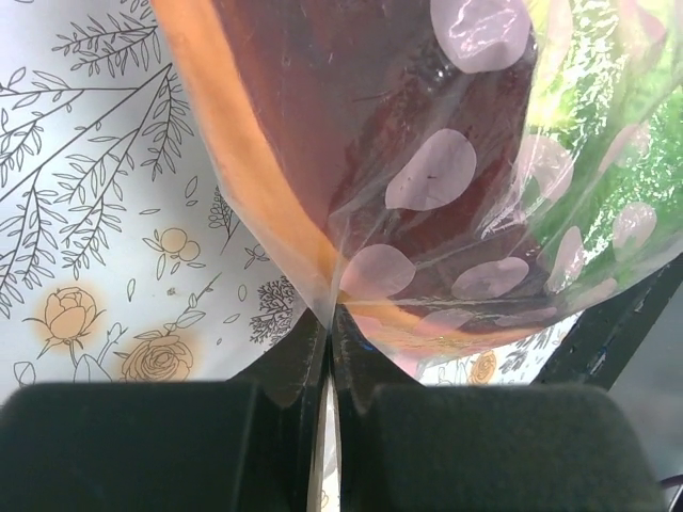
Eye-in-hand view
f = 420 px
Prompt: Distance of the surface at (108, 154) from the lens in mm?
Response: about 145 mm

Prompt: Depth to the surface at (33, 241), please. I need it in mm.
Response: about 139 mm

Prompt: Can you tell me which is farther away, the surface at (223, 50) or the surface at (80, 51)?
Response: the surface at (80, 51)

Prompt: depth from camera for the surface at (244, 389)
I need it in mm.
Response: about 33 mm

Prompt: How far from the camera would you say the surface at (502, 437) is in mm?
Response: about 30 mm

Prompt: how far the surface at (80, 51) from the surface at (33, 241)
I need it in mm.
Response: about 65 mm

